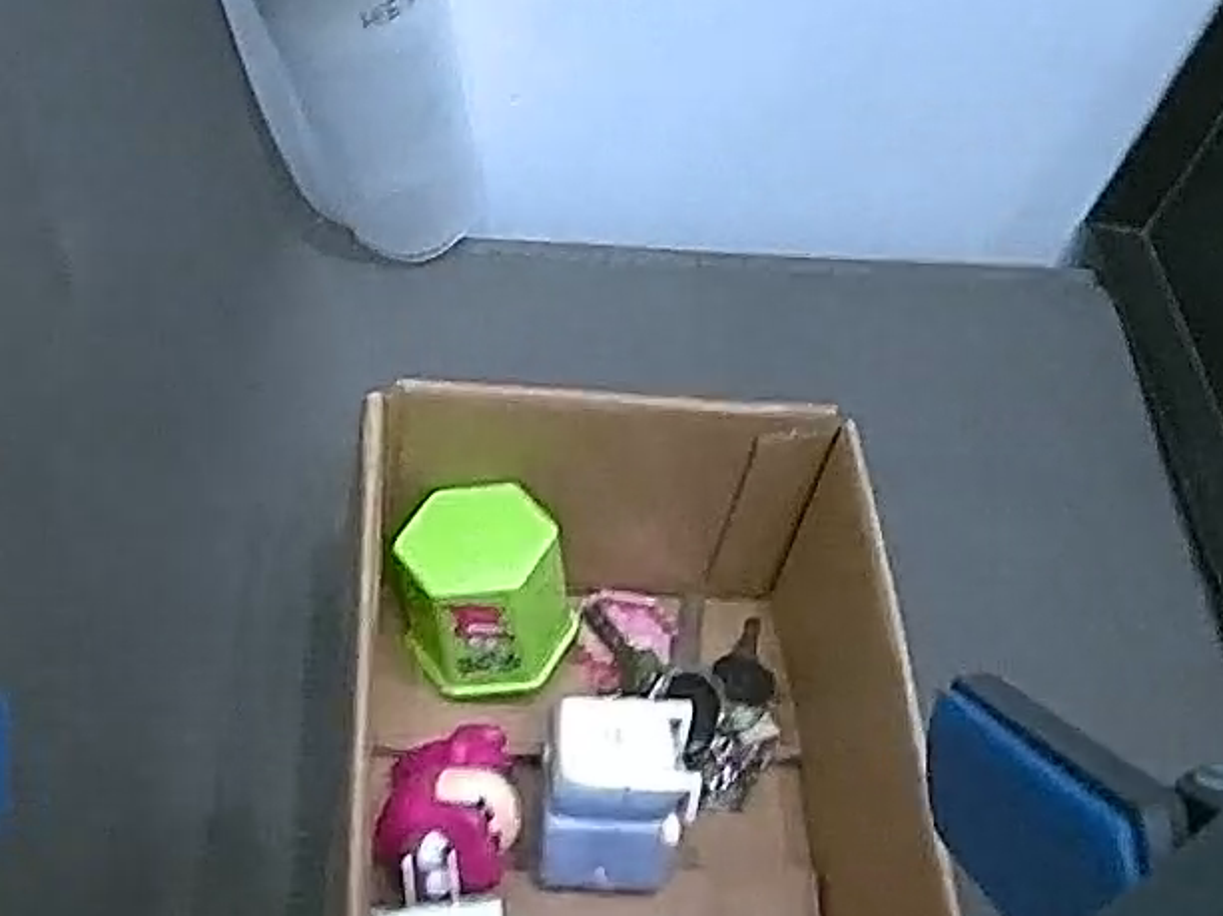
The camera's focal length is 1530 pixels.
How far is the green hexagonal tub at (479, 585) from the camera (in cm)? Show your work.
Actual span ≈ 7.0 cm
Edges: (458, 485), (504, 696)
Span in pixels = sqrt((504 - 458)^2 + (696 - 485)^2) = 216 px
Depth = focal length * actual span / span in pixels = 1530 * 7.0 / 216 = 49.6 cm
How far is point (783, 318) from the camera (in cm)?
62.8
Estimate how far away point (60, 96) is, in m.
0.398
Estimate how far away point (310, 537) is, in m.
0.527
